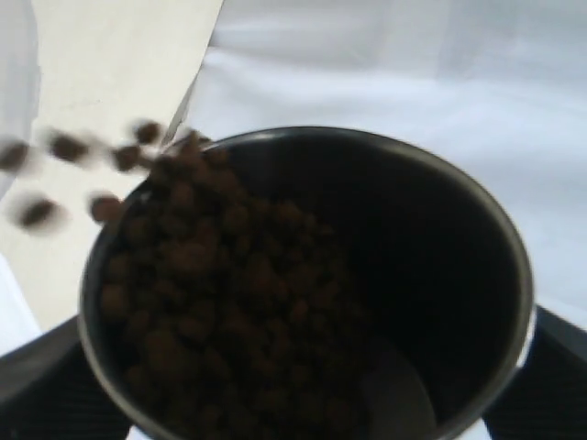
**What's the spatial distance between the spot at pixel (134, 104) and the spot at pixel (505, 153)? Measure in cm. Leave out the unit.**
41.3

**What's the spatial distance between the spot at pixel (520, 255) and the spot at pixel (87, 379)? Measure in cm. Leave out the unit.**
8.0

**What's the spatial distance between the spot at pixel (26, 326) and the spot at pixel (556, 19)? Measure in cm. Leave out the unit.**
64.2

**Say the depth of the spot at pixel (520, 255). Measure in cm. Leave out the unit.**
8.3

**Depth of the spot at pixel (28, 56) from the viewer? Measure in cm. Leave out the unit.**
32.5

